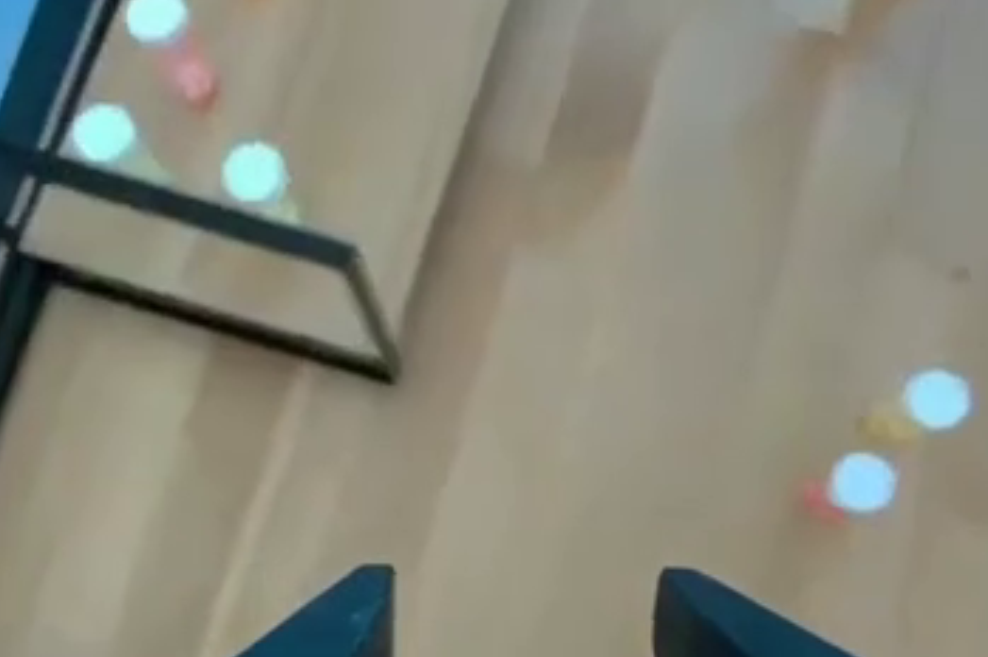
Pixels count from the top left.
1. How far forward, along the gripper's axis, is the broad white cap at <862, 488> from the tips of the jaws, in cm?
28.8cm
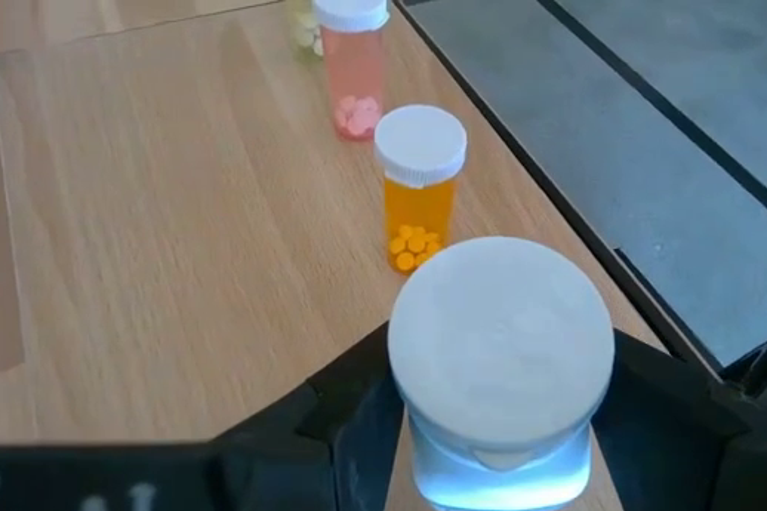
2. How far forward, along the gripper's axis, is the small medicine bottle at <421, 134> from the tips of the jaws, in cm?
4.0cm
